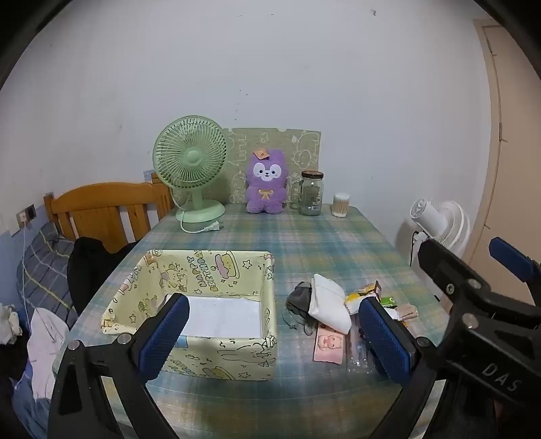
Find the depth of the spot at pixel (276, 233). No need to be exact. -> 57 centimetres.
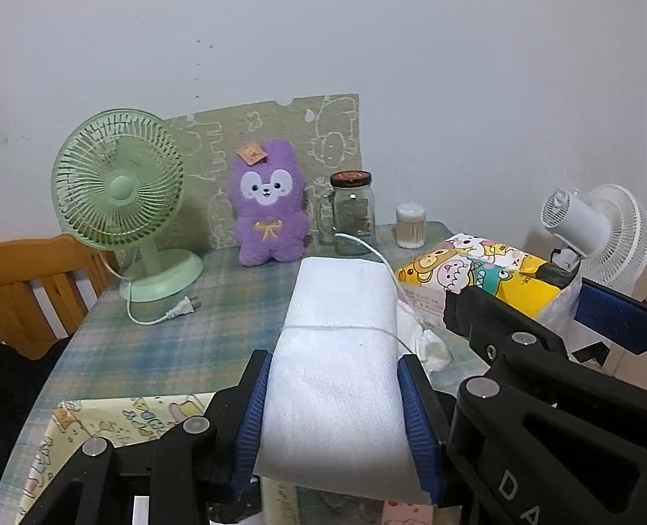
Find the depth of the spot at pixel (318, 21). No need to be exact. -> 54 centimetres.
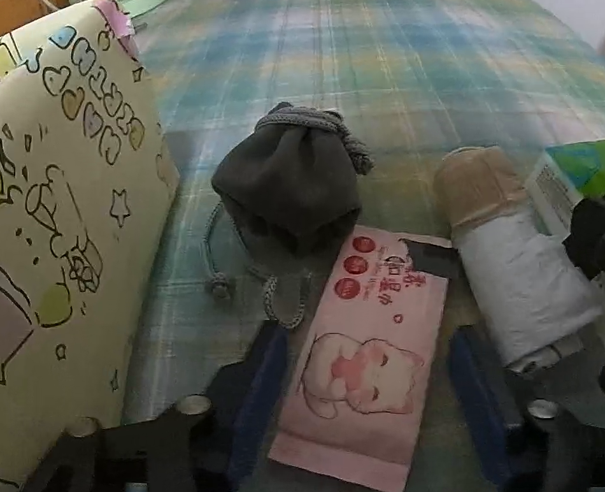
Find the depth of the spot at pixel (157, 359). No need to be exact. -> 13 centimetres.
